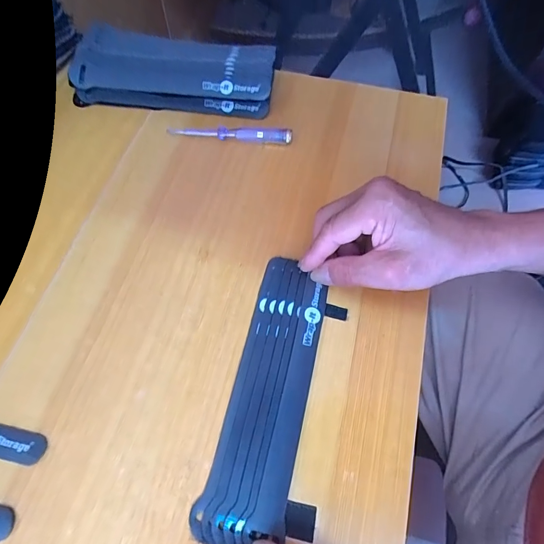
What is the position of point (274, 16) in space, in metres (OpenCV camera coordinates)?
(0.007, -0.796, 1.166)

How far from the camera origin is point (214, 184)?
35.3 centimetres

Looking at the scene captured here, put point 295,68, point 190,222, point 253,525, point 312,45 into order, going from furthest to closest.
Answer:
point 295,68 > point 312,45 > point 190,222 > point 253,525

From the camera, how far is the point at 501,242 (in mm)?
259

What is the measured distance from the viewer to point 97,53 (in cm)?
38.2

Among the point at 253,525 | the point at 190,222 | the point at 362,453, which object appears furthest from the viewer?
the point at 190,222

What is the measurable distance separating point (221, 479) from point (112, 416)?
8.8 cm

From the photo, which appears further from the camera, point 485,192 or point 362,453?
point 485,192

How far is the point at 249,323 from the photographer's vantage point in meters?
0.293

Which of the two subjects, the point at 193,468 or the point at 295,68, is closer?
the point at 193,468

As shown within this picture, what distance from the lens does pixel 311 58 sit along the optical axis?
1305mm

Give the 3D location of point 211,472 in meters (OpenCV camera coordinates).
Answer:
(-0.040, 0.133, 0.250)

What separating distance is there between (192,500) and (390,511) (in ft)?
0.414

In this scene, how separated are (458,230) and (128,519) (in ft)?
0.931

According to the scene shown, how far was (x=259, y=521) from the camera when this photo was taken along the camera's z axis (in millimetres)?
231

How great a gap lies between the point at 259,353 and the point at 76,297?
15.3cm

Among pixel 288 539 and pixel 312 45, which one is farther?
pixel 312 45

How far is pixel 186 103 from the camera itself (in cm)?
38.3

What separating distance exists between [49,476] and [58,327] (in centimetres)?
10.3

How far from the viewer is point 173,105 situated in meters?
0.386

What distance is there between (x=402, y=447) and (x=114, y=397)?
20.4 centimetres

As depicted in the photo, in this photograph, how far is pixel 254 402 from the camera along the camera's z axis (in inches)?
10.50

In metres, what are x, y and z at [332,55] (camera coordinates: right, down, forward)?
(0.208, -0.741, 1.284)
